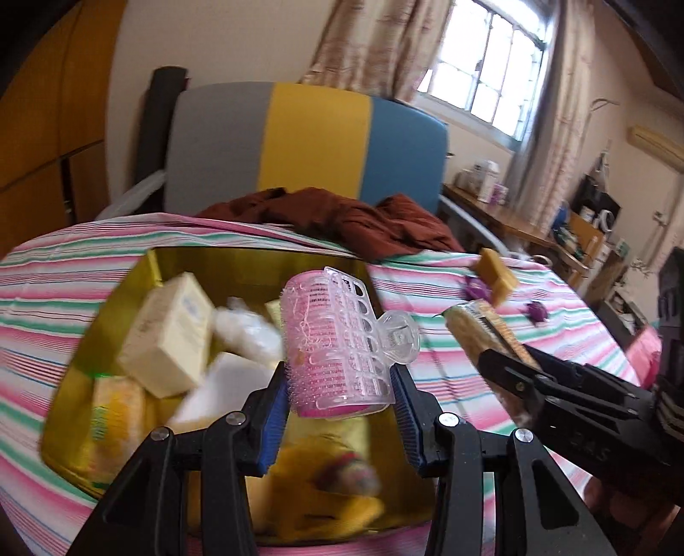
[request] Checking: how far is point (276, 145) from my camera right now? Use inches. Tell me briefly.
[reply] 31.2 in, roughly.
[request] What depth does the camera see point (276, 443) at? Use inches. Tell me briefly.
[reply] 3.2 in or so.
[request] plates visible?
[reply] No.
